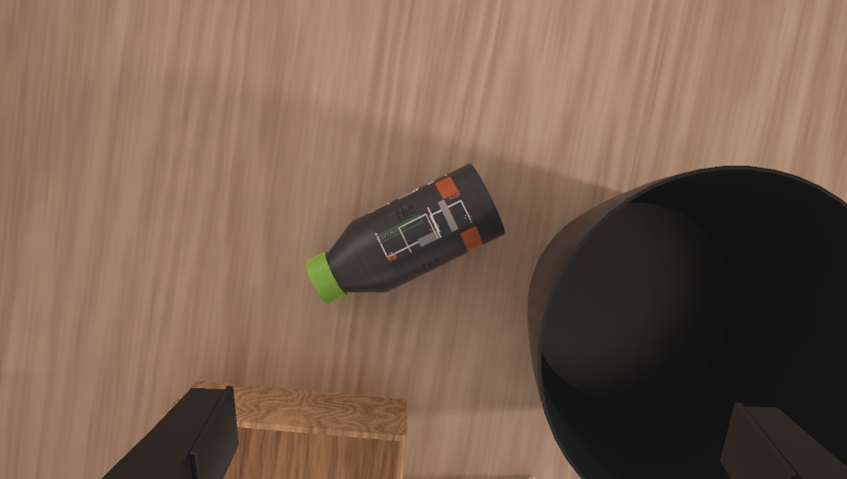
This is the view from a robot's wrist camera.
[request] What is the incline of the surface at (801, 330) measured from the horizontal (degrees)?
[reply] roughly 80 deg
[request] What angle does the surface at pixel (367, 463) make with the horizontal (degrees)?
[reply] roughly 0 deg
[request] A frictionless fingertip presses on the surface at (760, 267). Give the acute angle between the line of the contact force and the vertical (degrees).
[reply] roughly 79 deg
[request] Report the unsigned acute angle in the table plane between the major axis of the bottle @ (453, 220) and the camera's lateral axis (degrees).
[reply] roughly 26 deg
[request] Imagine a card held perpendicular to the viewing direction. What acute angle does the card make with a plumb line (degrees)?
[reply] roughly 84 deg
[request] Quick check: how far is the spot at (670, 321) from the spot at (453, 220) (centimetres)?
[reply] roughly 17.3 centimeters
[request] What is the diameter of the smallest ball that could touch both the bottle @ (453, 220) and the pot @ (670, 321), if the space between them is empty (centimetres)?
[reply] roughly 2.7 centimeters
